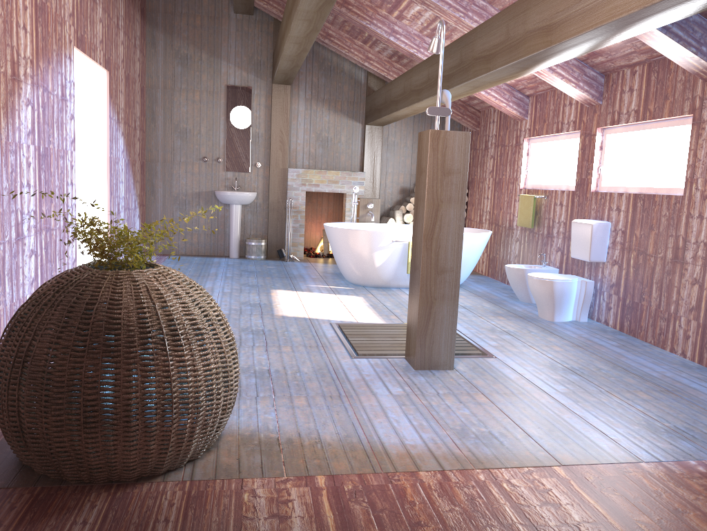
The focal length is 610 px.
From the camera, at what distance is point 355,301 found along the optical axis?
19.5ft

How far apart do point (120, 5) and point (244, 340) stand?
177 inches

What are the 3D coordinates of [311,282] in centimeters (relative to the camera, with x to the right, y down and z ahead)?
(-47, 19, 695)

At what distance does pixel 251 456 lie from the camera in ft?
8.33

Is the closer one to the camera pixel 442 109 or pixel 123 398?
pixel 123 398

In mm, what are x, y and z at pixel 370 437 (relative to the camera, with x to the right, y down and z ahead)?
(77, 782, 2790)

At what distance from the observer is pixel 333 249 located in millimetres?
6865

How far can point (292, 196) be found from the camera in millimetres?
8760

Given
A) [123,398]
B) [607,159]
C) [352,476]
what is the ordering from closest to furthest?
[123,398] < [352,476] < [607,159]

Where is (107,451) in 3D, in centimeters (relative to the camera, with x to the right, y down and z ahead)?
(-88, 66, 218)

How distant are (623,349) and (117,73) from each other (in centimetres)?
571

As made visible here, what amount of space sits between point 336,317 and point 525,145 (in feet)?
11.3

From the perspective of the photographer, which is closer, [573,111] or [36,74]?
[36,74]

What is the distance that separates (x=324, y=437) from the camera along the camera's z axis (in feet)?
9.07

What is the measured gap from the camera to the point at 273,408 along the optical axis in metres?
3.08

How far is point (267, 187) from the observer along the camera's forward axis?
8880mm

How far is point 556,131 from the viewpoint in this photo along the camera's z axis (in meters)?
6.40

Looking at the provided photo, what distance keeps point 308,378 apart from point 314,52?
6.35m

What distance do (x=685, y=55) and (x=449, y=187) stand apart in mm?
1907

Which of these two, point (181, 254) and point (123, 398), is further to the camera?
point (181, 254)

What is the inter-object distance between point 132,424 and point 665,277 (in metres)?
4.04

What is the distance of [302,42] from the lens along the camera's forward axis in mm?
5929

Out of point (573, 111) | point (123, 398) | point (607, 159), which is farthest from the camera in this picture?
point (573, 111)
